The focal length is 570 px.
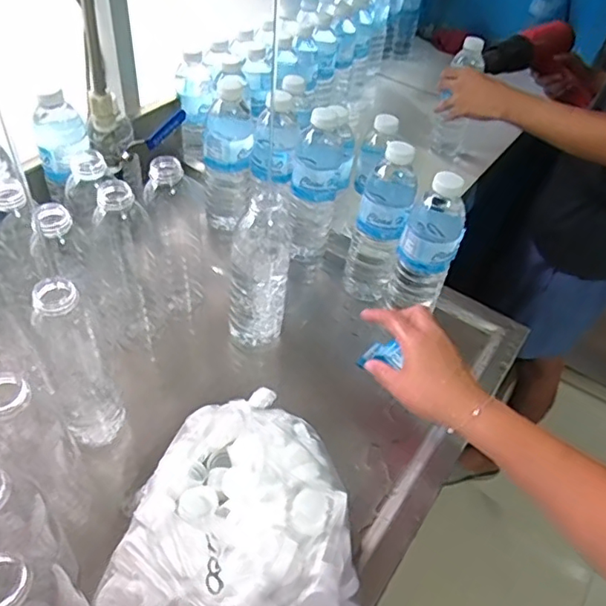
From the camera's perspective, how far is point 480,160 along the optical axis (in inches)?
42.07

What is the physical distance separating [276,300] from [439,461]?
0.24 meters

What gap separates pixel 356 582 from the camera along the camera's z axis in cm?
48.3

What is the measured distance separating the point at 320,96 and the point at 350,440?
67.2 cm

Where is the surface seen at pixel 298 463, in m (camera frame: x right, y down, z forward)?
(-0.004, 0.150, 0.530)

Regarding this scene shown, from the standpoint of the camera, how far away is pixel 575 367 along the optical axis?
1.74 meters

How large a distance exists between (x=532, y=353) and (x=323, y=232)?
0.58 m

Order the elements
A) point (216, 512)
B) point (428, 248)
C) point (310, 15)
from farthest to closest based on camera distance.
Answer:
point (310, 15)
point (428, 248)
point (216, 512)

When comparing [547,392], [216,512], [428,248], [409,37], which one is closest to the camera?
[216,512]

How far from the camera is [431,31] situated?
1.44 m

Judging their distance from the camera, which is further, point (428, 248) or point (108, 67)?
point (108, 67)

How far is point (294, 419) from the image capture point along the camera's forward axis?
576 mm

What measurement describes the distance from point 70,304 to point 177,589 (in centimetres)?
23.2

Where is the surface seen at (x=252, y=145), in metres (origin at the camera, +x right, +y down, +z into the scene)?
(-0.064, -0.200, 0.721)

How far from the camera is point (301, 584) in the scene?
464 mm

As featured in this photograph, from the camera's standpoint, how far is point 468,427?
1.586 ft

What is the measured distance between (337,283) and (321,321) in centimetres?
6.7

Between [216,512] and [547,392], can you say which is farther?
[547,392]

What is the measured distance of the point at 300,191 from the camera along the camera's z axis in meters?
0.70

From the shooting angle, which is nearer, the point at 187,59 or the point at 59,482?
the point at 59,482

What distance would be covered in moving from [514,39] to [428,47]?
417 mm

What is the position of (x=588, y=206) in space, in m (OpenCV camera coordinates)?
(0.469, -0.159, 0.929)

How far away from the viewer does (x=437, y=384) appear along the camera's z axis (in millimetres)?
498
